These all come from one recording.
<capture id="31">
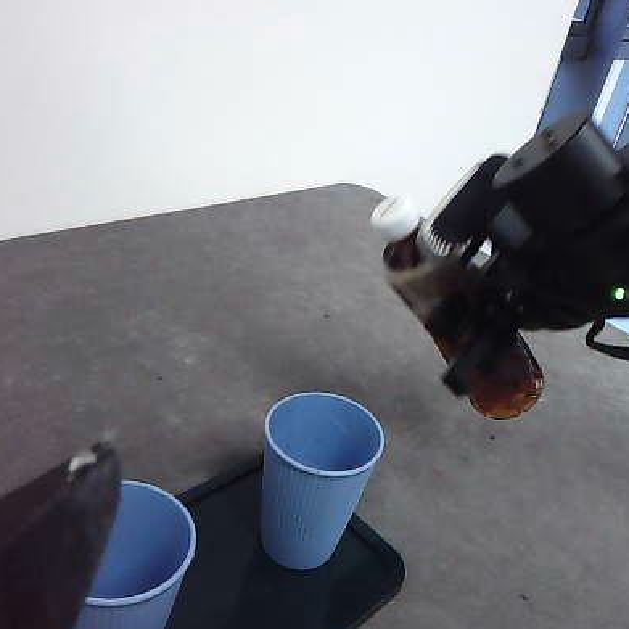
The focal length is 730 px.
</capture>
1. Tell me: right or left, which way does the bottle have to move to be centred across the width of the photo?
left
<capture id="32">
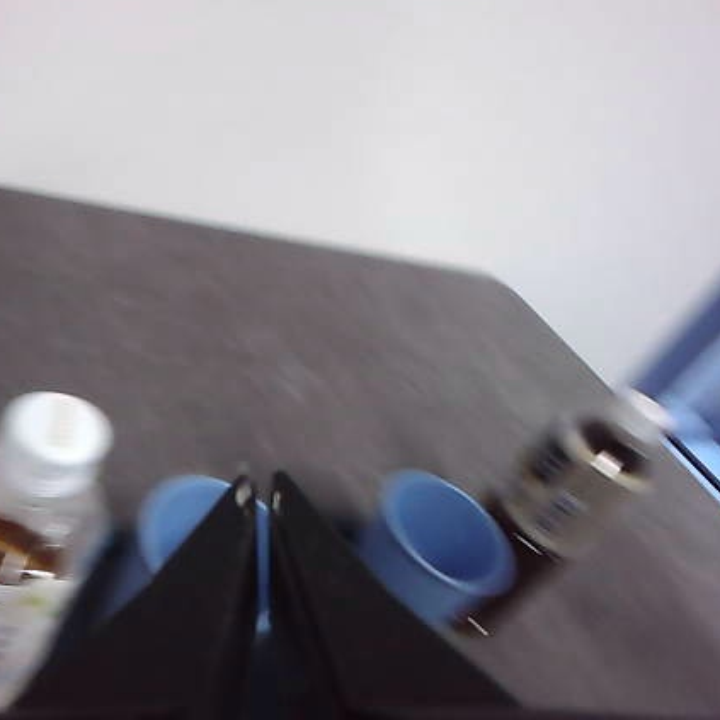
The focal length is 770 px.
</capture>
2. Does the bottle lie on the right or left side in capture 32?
right
